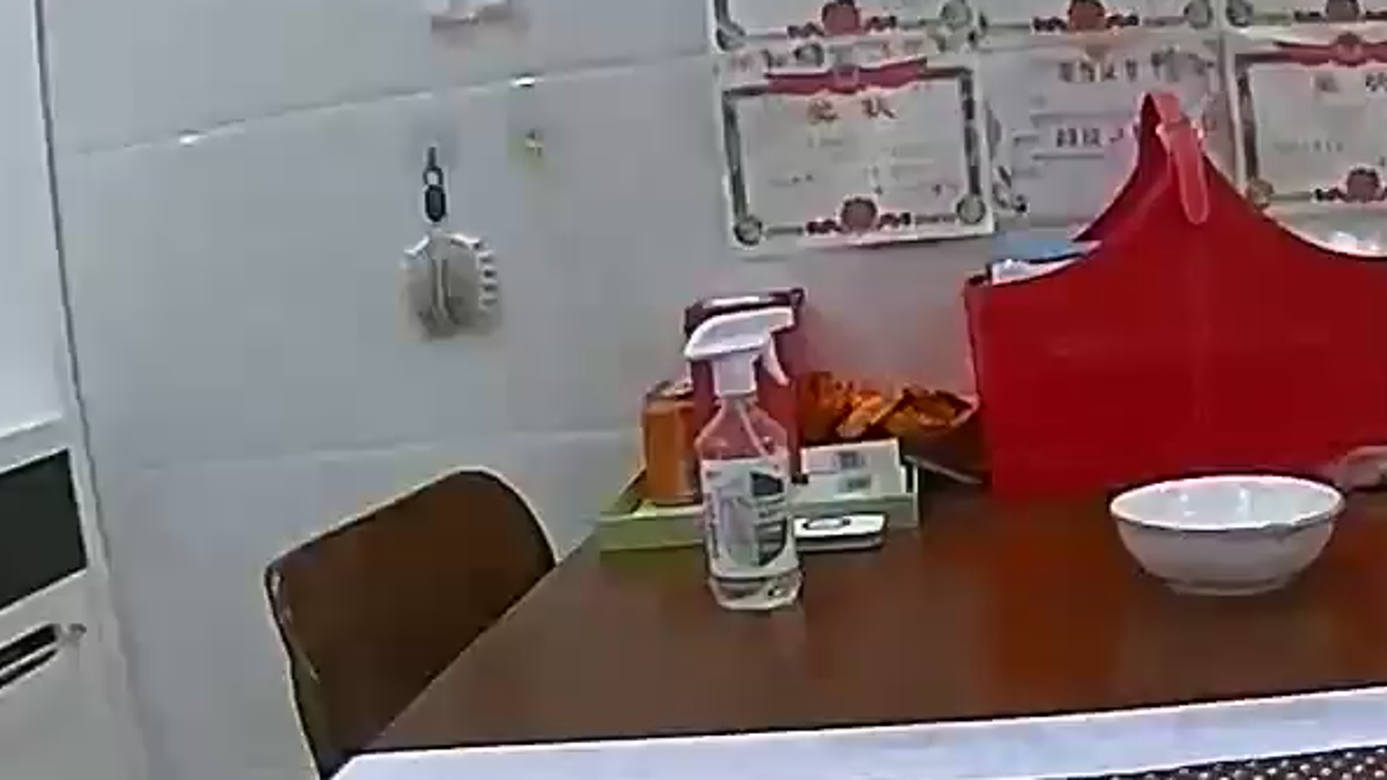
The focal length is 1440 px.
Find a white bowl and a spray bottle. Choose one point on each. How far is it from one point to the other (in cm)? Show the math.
White bowl: pixel (1215, 535), depth ≈ 93.1 cm
Spray bottle: pixel (748, 463), depth ≈ 104.9 cm
Difference in the image plane ≈ 31.8 cm
Depth difference = 104.9 − 93.1 = 11.8 cm
Straight-line distance = √(difference in the image plane² + depth difference²) = √(31.8² + 11.8²) = 33.9 cm
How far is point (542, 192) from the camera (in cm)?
152.9
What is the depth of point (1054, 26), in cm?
143.6
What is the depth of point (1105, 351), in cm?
130.8
